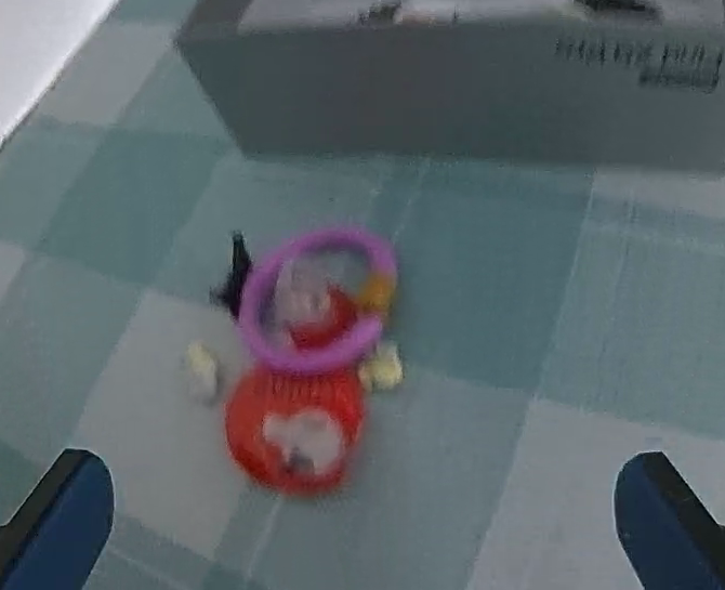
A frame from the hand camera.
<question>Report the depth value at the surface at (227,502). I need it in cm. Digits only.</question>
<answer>19.0</answer>
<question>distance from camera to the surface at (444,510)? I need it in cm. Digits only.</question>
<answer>17.2</answer>
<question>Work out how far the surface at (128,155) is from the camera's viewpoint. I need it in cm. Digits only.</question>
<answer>28.0</answer>
